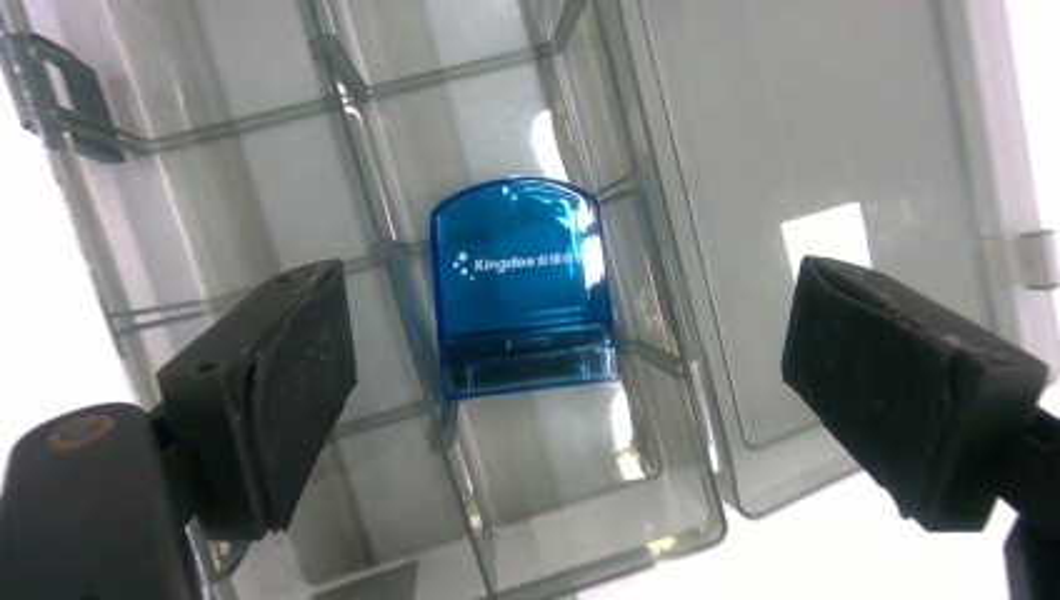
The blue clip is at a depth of 0.149 metres.
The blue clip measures 0.047 metres across.
